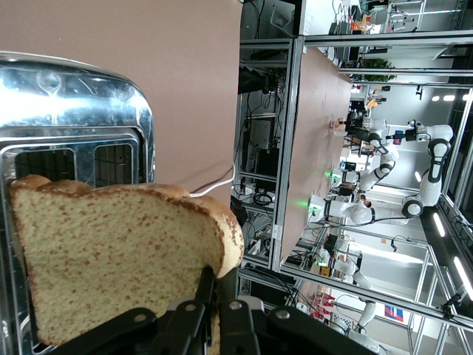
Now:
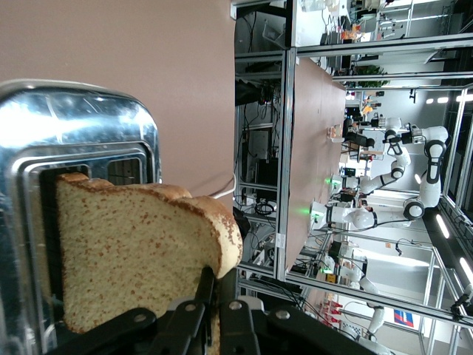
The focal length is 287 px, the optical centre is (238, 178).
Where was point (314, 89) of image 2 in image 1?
[320, 81]
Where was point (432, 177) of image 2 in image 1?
[434, 176]
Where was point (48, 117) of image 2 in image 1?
[29, 94]
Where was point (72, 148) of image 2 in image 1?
[55, 130]
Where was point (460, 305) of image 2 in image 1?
[452, 305]
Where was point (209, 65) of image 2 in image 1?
[213, 49]
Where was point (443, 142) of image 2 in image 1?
[448, 141]
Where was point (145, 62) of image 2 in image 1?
[146, 42]
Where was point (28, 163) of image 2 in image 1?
[3, 143]
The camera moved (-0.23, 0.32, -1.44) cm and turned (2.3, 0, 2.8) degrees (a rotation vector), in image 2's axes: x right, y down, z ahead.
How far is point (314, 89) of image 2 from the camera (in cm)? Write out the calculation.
In image 1: (320, 81)
Lens distortion: small
Corrected for the turn = (320, 81) rotated by (-2.3, 0, -2.8) degrees = (314, 90)
Parallax in y = 90 - 89 = 1 px, too small to triangulate
Estimated depth ≈ 176.5 cm
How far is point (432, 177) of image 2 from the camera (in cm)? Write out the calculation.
In image 1: (434, 176)
Lens distortion: small
Corrected for the turn = (434, 176) rotated by (-2.3, 0, -2.8) degrees = (434, 178)
Parallax in x = 434 - 432 = 2 px, too small to triangulate
Estimated depth ≈ 172.5 cm
